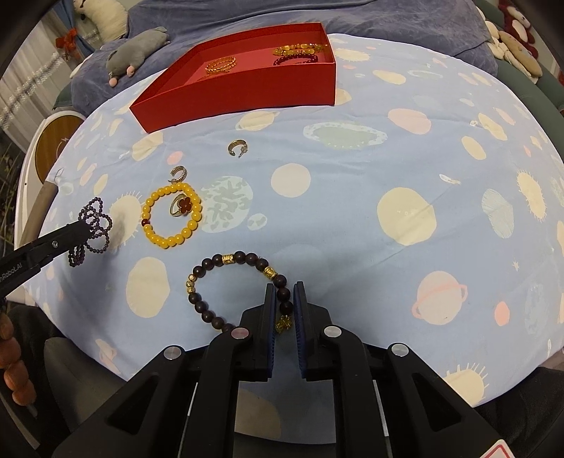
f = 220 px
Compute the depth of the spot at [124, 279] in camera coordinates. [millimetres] Roughly 150 millimetres from the viewpoint.
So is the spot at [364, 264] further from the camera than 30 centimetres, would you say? No.
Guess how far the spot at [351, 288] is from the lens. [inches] Around 4.8 inches.
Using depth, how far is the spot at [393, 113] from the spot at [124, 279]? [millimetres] approx 299 millimetres
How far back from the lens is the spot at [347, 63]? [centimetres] Depth: 23.1 centimetres.
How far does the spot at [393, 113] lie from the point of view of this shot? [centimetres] 17.6 centimetres.
